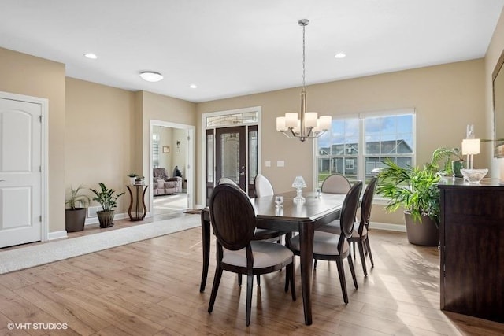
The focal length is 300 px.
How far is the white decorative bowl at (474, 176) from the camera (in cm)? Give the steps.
Edge pixels: (460, 171), (488, 171)
True size ≈ 21.2 cm
Size in the image = 488 - 460 = 28 px
Distance from the camera = focal length * true size / size in the image = 300 * 21.2 / 28 = 227.1 cm
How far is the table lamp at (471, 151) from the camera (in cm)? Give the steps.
Edge pixels: (471, 138), (471, 169)
True size ≈ 28.3 cm
Size in the image = 169 - 138 = 31 px
Distance from the camera = focal length * true size / size in the image = 300 * 28.3 / 31 = 273.9 cm
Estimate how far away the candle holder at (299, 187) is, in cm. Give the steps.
Edge pixels: (299, 175), (299, 203)
True size ≈ 29.0 cm
Size in the image = 203 - 175 = 28 px
Distance from the camera = focal length * true size / size in the image = 300 * 29.0 / 28 = 310.7 cm
